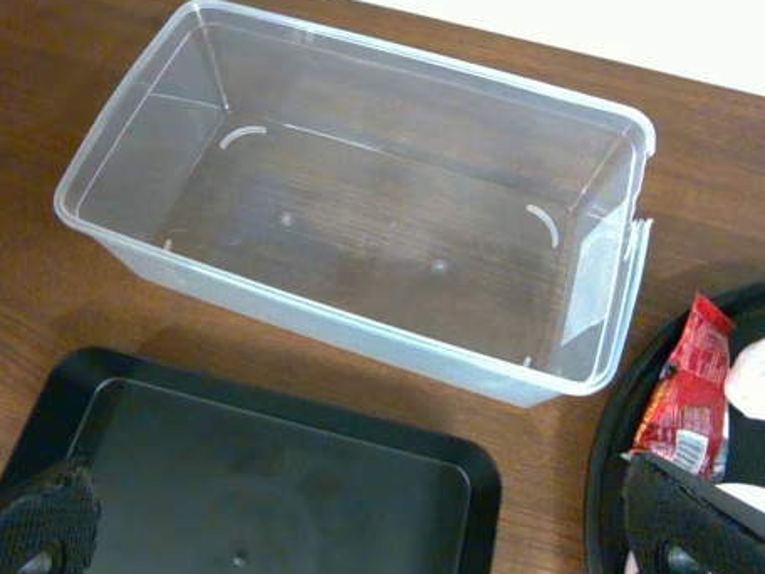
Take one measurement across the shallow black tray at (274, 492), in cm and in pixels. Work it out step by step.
Actual size ≈ 27.5 cm
Edges: (16, 450), (489, 568)
Size in pixels = √((489 - 16)² + (568 - 450)²) = 487 px
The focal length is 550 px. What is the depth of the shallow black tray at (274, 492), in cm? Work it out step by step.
Distance = focal length × actual size / size in pixels = 550 × 27.5 / 487 = 31.1 cm
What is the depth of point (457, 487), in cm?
33.2
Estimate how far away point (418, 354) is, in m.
0.296
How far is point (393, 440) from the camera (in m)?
0.336
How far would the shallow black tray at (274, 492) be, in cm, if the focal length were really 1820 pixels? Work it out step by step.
Distance = focal length × actual size / size in pixels = 1820 × 27.5 / 487 = 102.8 cm
